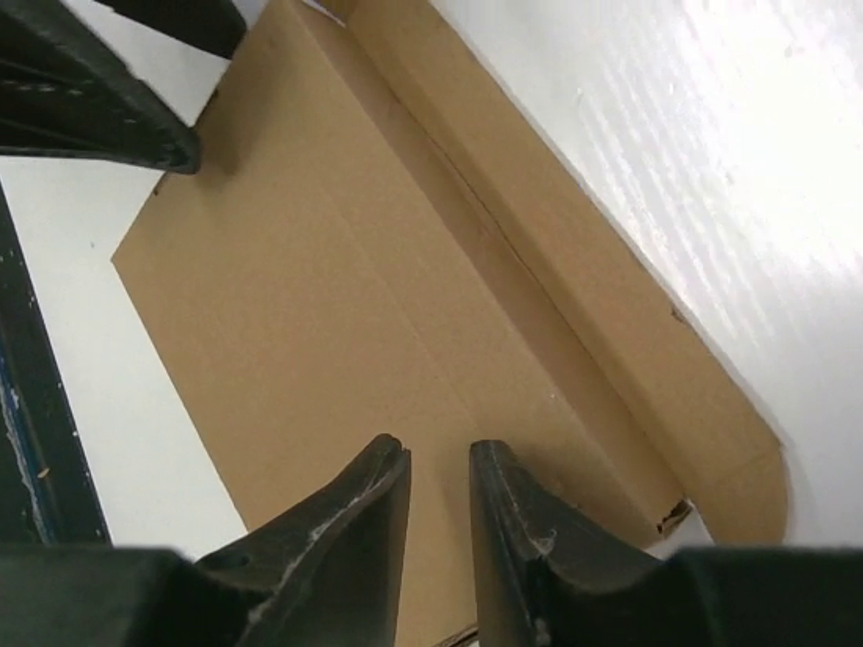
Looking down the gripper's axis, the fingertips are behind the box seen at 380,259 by 5.6 centimetres.
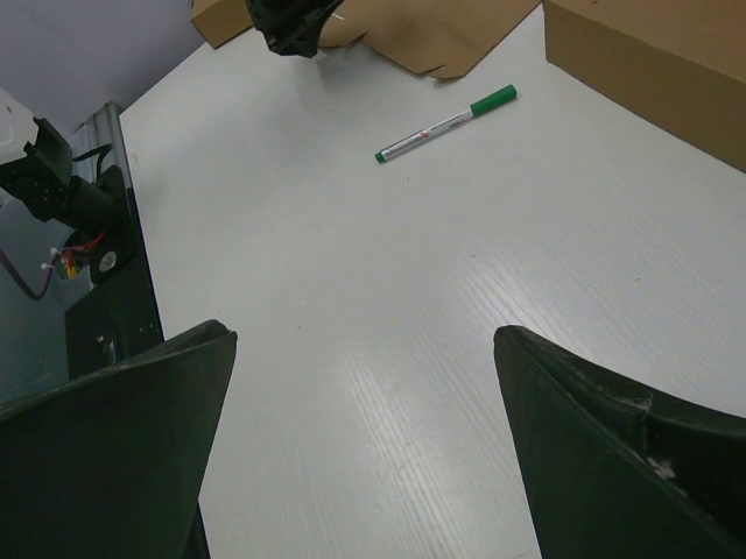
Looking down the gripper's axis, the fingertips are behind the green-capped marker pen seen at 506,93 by 30.9 centimetres.
